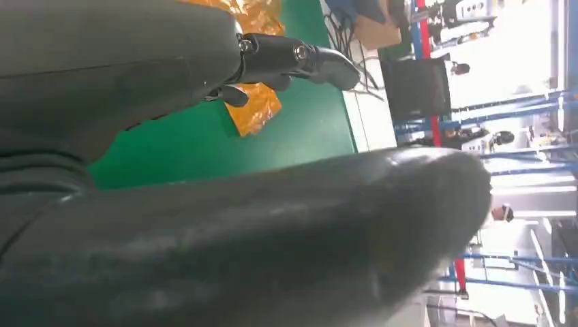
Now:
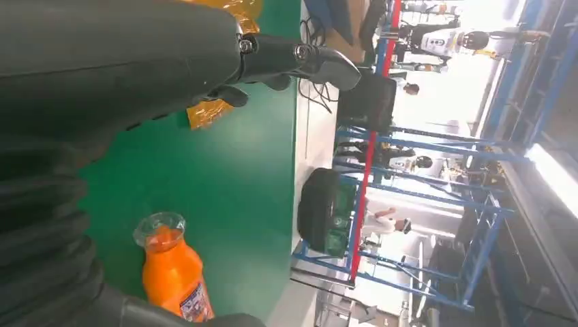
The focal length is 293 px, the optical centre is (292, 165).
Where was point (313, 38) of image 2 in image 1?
[342, 30]
